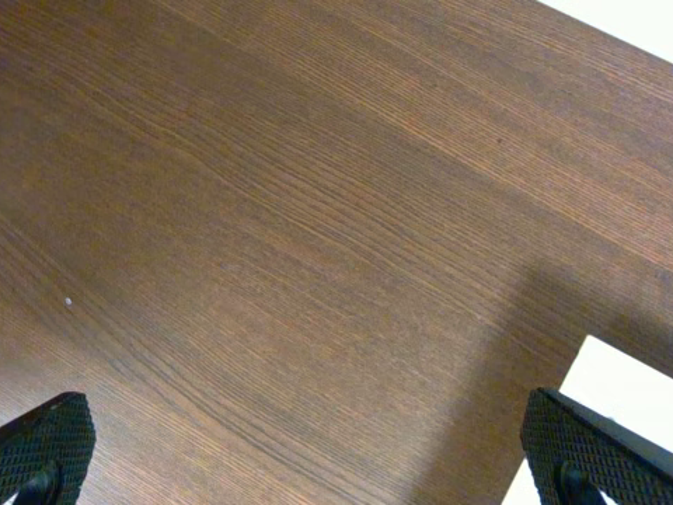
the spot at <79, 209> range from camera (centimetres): 36.0
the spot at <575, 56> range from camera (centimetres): 36.8
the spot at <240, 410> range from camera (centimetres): 34.2
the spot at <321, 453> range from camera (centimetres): 33.9
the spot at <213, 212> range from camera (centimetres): 35.9
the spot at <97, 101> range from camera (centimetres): 37.0
